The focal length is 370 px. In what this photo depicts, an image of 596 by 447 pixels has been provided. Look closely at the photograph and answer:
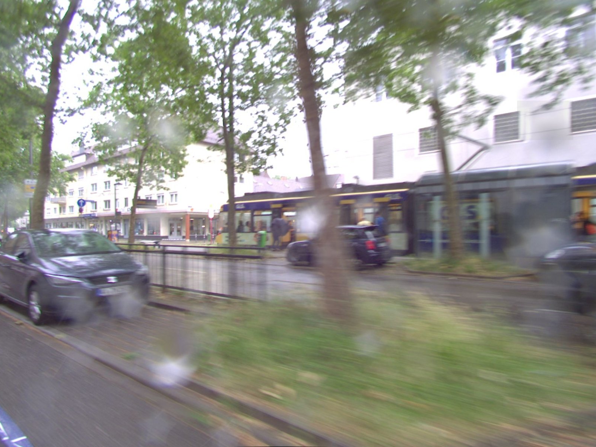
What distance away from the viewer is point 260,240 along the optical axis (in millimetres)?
19936

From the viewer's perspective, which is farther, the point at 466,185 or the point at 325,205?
the point at 325,205

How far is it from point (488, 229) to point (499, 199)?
107 centimetres

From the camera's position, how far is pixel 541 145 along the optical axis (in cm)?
1904

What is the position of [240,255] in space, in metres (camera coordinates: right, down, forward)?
(-2.52, 1.33, 15.97)

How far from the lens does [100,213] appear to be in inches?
2167

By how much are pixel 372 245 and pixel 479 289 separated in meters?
3.13

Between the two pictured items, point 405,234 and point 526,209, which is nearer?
point 526,209

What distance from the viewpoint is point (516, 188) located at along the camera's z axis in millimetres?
10884

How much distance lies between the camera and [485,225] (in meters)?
13.4

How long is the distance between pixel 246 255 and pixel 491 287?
951 cm

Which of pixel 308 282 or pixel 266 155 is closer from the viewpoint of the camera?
pixel 308 282

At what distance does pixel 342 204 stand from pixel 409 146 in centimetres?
883

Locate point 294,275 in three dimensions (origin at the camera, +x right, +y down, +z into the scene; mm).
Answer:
(-123, 1528, 11336)

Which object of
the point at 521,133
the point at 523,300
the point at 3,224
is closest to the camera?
the point at 523,300

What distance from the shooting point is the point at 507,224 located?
11.0 metres

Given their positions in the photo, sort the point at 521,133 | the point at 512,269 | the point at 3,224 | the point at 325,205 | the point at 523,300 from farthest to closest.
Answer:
the point at 3,224 → the point at 521,133 → the point at 325,205 → the point at 523,300 → the point at 512,269

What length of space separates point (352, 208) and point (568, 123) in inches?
454

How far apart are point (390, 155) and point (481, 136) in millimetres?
5269

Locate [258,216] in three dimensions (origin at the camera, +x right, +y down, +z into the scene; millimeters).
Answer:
(-2492, -458, 23469)

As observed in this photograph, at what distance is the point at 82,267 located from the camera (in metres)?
5.50

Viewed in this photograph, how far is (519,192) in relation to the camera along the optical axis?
10819 mm

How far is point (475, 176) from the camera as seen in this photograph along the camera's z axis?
1171 centimetres
